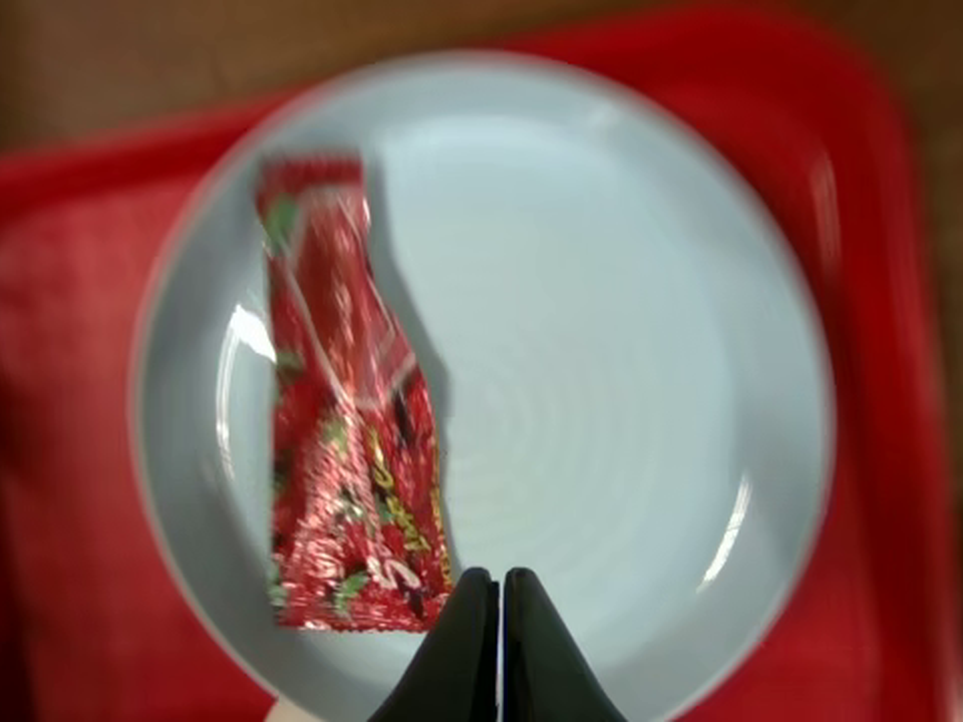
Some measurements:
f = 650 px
For alignment with the red snack wrapper at [358, 538], what lateral step should the arm take? Reply in plain English.
0.04 meters to the left to line up with the red snack wrapper at [358, 538].
Along the gripper's pointing direction, would the red snack wrapper at [358, 538] lie beyond a 0.1 meters advance? Write 1 for yes and 0 for no.
0
